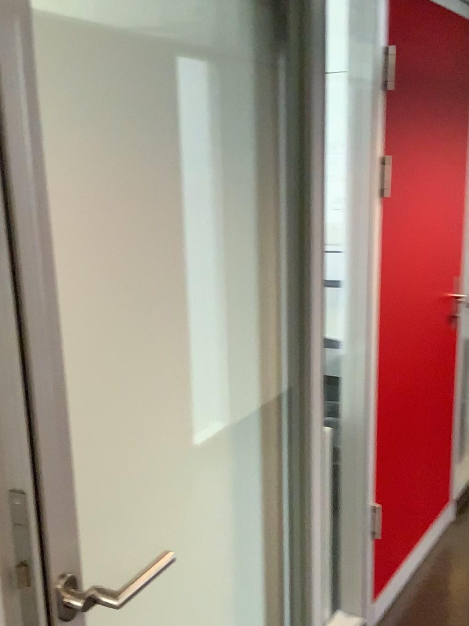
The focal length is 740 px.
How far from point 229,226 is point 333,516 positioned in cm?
106

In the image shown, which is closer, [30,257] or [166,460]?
[30,257]

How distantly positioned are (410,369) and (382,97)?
1038 millimetres

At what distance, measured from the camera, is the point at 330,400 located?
2.09 m

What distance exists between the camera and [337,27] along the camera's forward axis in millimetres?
2061

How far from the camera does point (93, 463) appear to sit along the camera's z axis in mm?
1277

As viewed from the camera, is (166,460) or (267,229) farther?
(267,229)

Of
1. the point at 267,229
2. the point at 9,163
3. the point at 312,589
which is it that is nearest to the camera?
the point at 9,163

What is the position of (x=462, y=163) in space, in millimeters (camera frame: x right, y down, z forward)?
(939, -614, 3076)

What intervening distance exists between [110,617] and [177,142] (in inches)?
34.7

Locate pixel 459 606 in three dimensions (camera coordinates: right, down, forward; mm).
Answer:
(827, 1079, 2673)

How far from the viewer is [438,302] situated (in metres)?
2.96

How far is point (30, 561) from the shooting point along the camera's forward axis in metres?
0.98

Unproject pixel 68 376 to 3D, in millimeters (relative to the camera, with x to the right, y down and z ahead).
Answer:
(-270, 103, 1206)

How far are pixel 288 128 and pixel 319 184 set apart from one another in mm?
144

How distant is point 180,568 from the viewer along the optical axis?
61.4 inches

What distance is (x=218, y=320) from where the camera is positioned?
159 centimetres

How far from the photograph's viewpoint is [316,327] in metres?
1.72

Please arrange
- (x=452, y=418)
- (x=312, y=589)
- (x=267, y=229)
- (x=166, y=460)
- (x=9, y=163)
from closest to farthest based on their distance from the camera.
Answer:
1. (x=9, y=163)
2. (x=166, y=460)
3. (x=267, y=229)
4. (x=312, y=589)
5. (x=452, y=418)

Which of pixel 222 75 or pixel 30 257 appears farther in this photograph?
pixel 222 75

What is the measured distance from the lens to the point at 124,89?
1273 mm

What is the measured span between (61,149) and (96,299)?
249 mm

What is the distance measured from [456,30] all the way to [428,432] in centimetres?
157
